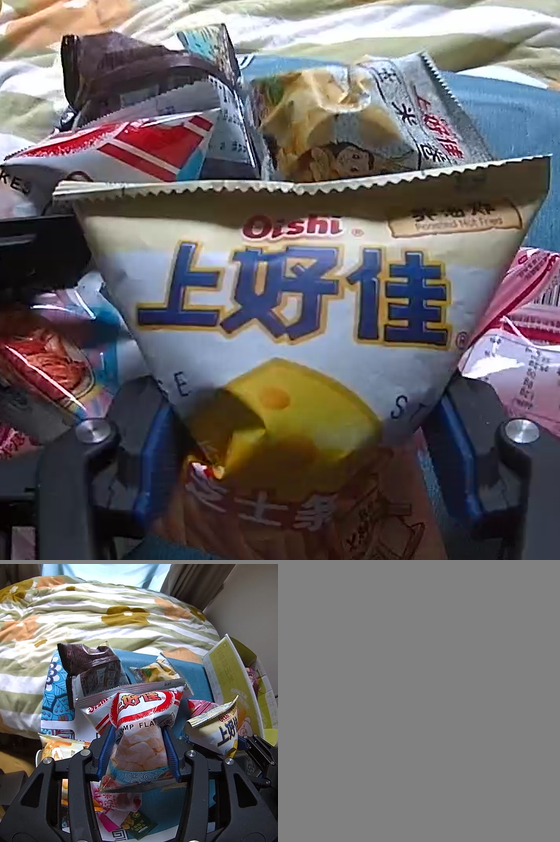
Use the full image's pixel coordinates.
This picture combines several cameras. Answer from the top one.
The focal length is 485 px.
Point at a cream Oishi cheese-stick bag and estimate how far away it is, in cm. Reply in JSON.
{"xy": [310, 301], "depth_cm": 8.3}
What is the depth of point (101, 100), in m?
0.231
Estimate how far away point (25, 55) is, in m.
0.651
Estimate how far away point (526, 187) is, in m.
0.091
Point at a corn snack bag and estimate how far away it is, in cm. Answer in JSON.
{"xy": [357, 129], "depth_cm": 17.5}
